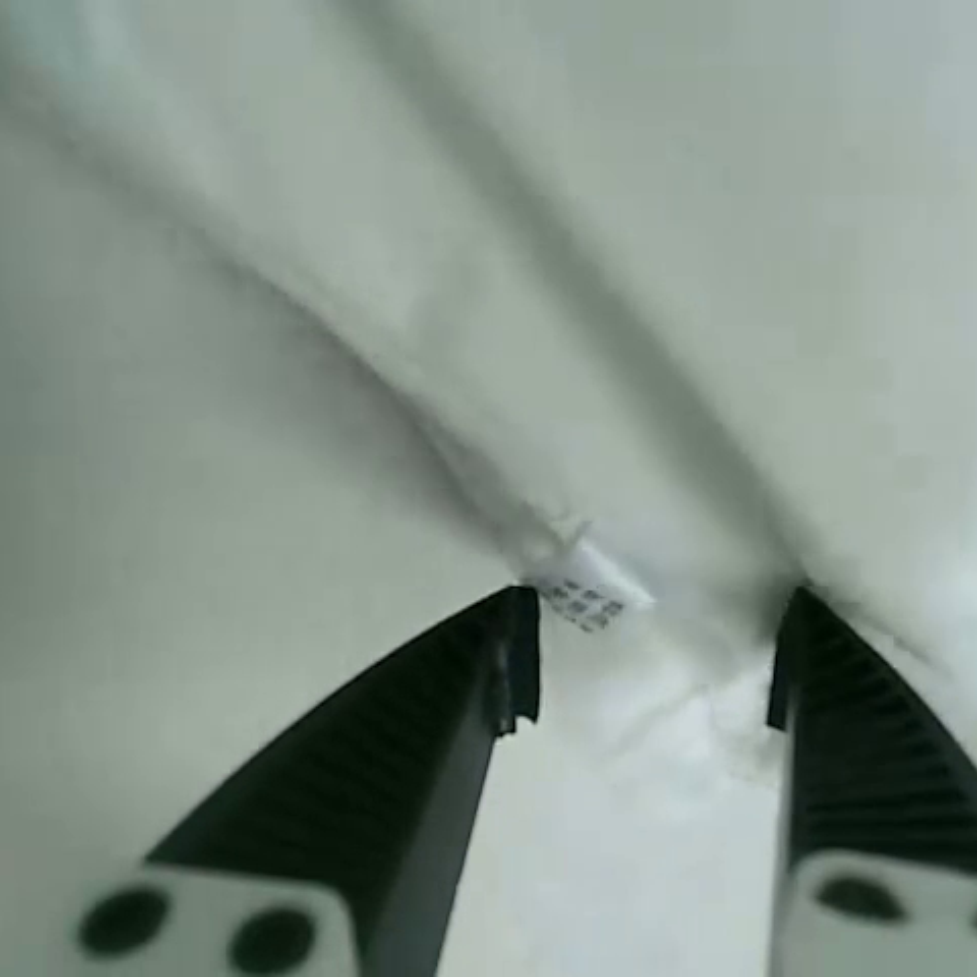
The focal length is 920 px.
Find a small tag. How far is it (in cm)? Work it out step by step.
Location: (583, 585)
Edge pixels: (562, 615), (617, 564)
Size in pixels = sqrt((617 - 562)^2 + (615 - 564)^2) = 75 px
Physical size ≈ 1.2 cm
Distance from the camera = focal length * physical size / size in pixels = 920 * 1.2 / 75 = 14.7 cm
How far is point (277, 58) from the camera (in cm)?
10.9
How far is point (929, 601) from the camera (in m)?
0.136
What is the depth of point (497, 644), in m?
0.121
